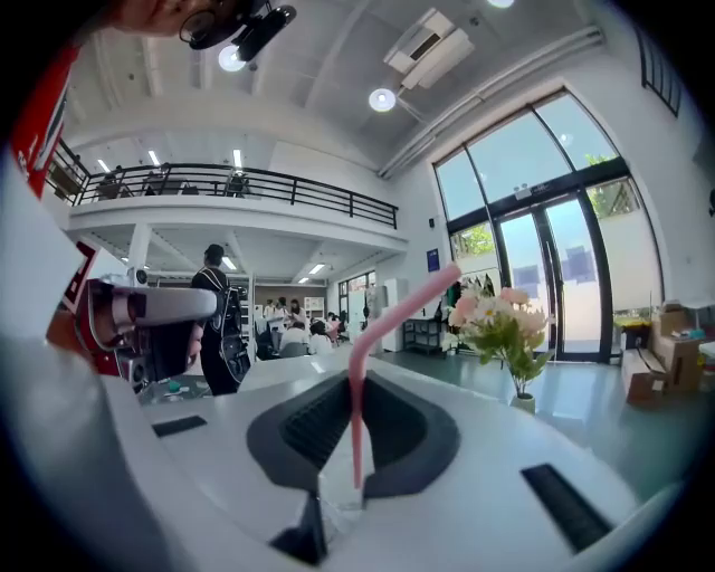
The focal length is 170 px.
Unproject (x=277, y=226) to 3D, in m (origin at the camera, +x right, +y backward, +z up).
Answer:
(-1.358, -2.540, 0.987)

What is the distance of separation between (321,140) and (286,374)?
15.675 feet

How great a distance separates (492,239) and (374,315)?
3.009 metres

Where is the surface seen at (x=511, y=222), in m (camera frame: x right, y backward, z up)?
(2.487, -2.120, 1.037)

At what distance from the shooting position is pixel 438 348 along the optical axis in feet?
9.585

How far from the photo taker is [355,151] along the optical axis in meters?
3.682

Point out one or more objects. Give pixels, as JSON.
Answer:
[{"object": "pink straw", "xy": [390, 315]}]

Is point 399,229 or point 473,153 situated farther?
point 399,229

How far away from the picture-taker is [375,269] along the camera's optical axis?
4.891 metres

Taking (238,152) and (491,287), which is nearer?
(491,287)

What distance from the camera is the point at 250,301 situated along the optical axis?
2242 mm

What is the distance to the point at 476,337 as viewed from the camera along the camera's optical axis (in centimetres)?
21.1

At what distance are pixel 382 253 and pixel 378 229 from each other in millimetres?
1195

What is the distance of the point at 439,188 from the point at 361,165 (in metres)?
2.096

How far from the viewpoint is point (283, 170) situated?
115.34 inches

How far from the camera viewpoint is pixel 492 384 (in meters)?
1.478

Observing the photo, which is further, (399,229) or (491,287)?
(399,229)

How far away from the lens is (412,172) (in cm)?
364.5
